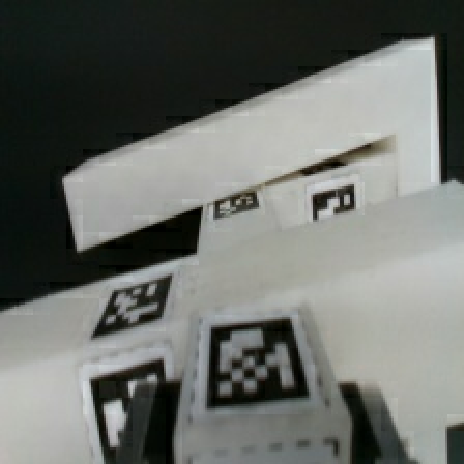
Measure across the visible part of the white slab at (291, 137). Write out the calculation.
True span ~ 17.1 cm
Opposite edges: (67, 176), (436, 112)
Span in pixels = sqrt((436 - 67)**2 + (176 - 112)**2) = 375 px
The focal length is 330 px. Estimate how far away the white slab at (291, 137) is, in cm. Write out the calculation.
Depth = focal length * true span / span in pixels = 330 * 17.1 / 375 = 15.0 cm
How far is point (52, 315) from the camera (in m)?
0.105
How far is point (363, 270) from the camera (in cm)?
8.7
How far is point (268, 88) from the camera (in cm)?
17.4
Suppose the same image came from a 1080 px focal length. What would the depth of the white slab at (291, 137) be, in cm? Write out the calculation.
Depth = focal length * true span / span in pixels = 1080 * 17.1 / 375 = 49.2 cm
